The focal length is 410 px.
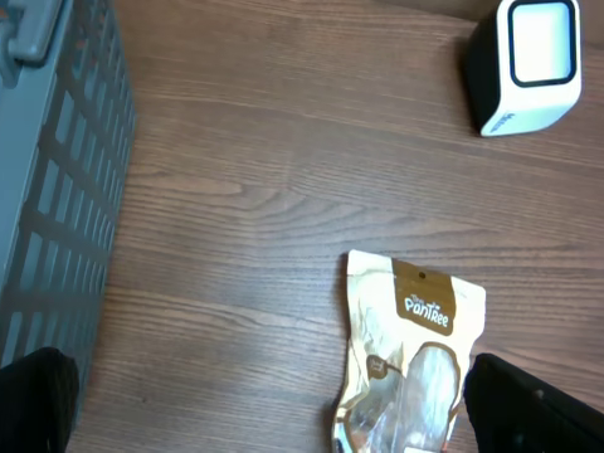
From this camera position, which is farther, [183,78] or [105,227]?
[183,78]

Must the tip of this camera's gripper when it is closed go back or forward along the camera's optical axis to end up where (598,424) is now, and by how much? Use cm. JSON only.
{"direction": "back", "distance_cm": 2.8}

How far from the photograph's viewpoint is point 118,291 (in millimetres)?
372

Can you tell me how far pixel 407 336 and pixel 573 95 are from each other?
0.963ft

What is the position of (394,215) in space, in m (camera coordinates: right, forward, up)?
(0.096, 0.438, 0.011)

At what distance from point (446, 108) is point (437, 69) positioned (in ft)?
0.159

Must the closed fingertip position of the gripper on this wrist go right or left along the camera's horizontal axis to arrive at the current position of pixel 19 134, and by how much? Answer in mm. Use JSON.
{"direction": "left", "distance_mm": 101}

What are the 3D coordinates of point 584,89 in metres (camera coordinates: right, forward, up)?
(0.333, 0.510, 0.162)

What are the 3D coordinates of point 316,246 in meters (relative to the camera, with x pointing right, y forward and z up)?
(0.014, 0.416, -0.020)

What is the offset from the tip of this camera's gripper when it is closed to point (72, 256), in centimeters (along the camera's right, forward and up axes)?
(-13.2, 14.4, 1.6)

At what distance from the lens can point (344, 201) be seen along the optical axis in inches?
16.95

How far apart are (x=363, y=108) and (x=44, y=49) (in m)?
0.348

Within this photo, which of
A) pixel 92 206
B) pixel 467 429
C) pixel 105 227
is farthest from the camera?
pixel 467 429

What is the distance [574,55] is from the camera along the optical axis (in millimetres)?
425

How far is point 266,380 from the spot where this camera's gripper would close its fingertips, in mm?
309

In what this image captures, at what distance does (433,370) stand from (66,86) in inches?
14.54

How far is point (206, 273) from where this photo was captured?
0.391m

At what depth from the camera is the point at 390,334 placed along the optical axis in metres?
0.369

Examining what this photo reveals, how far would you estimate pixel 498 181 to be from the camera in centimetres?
46.7

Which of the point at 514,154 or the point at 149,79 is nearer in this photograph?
the point at 149,79

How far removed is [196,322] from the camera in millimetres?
380

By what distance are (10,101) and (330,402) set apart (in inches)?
13.81

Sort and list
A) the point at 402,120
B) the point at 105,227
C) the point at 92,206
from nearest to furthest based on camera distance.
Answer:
the point at 92,206
the point at 105,227
the point at 402,120

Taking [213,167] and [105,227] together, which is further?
[213,167]

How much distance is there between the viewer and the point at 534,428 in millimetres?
76

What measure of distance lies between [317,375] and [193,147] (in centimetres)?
25.7

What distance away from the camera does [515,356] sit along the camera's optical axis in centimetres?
43.2
